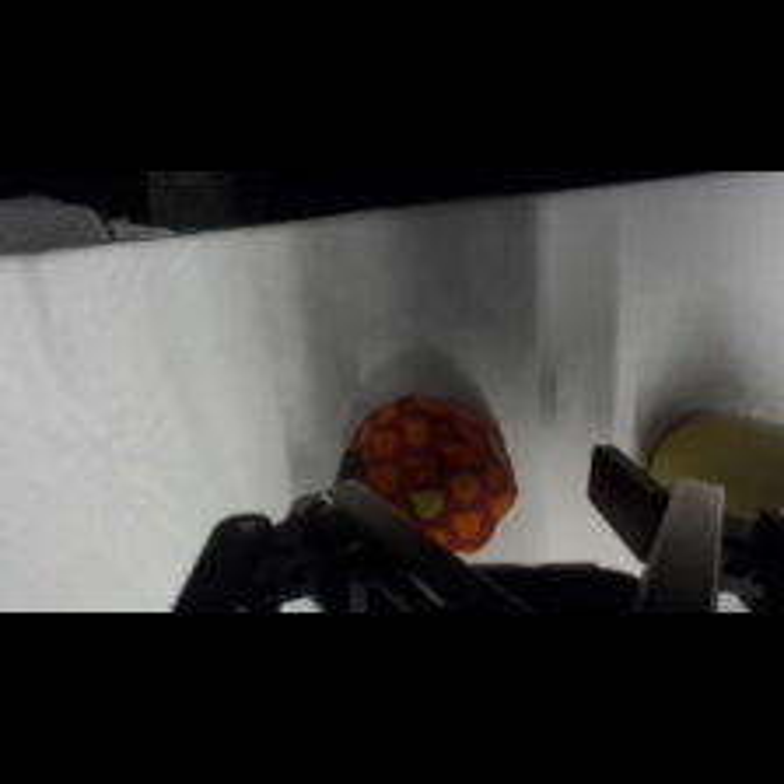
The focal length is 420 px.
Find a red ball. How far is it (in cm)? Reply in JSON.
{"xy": [428, 474], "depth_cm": 15.4}
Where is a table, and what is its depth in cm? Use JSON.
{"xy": [159, 404], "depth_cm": 19.3}
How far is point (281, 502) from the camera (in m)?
0.207
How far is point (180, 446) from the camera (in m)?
0.199
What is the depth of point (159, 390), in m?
0.192
